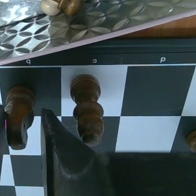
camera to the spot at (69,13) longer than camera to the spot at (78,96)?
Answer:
no
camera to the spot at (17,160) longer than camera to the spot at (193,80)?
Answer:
yes
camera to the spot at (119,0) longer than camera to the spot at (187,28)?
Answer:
no
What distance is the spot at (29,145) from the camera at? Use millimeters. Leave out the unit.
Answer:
185
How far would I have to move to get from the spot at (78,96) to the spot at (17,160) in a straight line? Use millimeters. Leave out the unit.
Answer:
77
